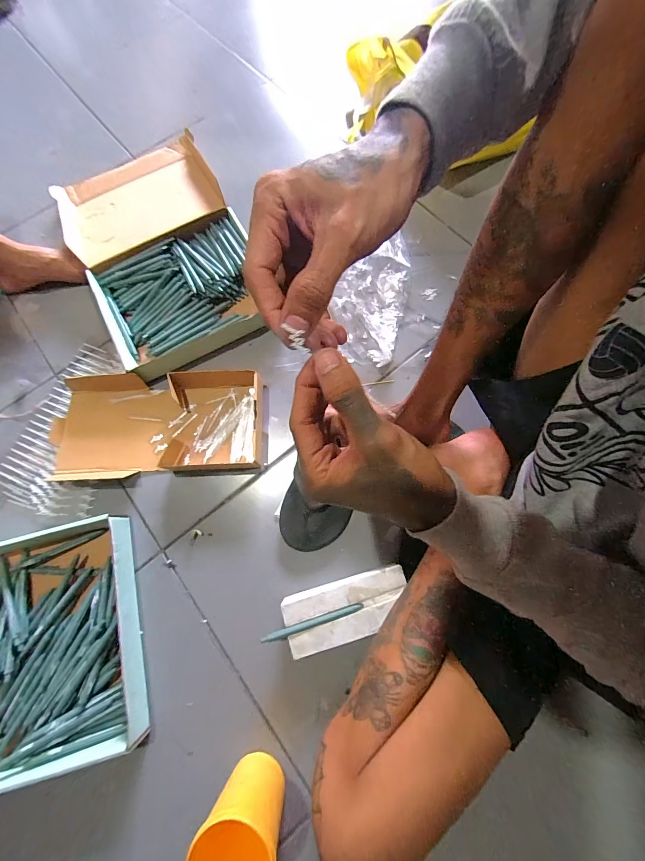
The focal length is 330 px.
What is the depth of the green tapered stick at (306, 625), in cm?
46.7
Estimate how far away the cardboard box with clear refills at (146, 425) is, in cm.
58.2
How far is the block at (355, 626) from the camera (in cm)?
48.5
